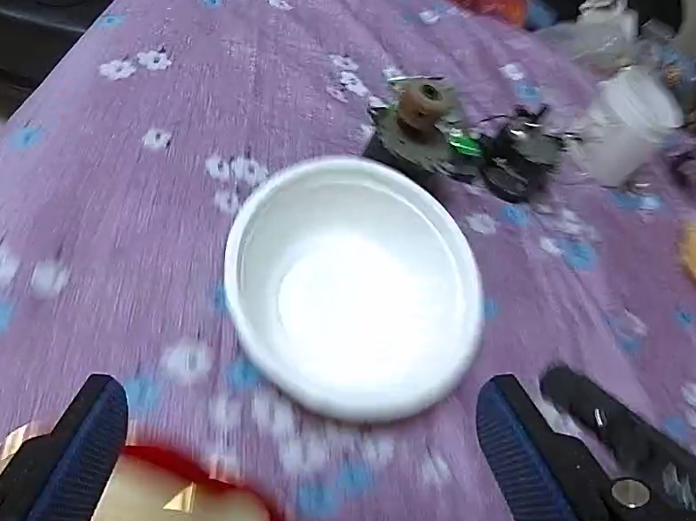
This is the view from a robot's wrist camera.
If the picture stays fixed, which way must the frame move to put the black remote in the centre, left or right?
[a] left [b] right
b
Compared with panning left, does panning the camera right carry more or less chance of the black remote blocking the middle of the view?
[a] more [b] less
a
